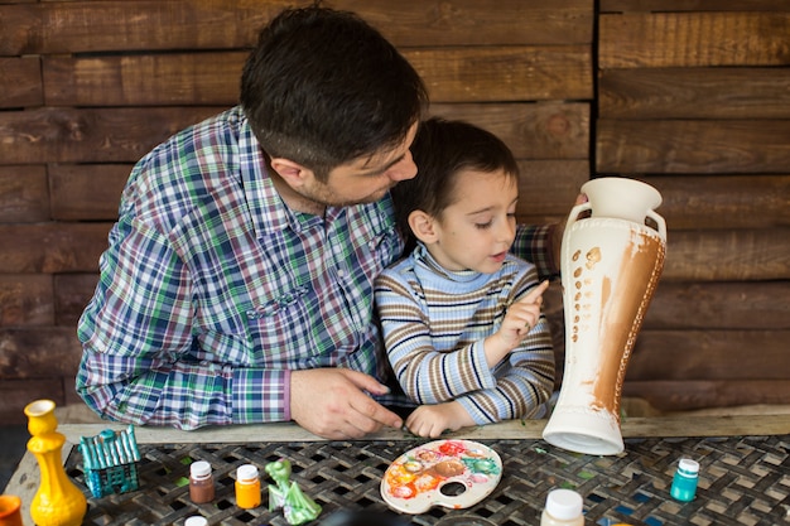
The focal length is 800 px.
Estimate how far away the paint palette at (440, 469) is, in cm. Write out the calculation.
Endpoints: (380, 483), (502, 469)
True size ≈ 17.7 cm
Size in the image = √((502 − 380)² + (483 − 469)²) = 123 px
Depth = focal length × true size / size in the image = 800 × 17.7 / 123 = 115.1 cm
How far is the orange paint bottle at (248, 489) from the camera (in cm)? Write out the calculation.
Endpoints: (248, 464), (247, 509)
True size ≈ 6.2 cm
Size in the image = √((248 − 247)² + (509 − 464)²) = 45 px
Depth = focal length × true size / size in the image = 800 × 6.2 / 45 = 110.2 cm
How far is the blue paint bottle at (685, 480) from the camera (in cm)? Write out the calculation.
Endpoints: (689, 458), (681, 502)
True size ≈ 6.1 cm
Size in the image = √((689 − 681)² + (502 − 458)²) = 45 px
Depth = focal length × true size / size in the image = 800 × 6.1 / 45 = 108.4 cm
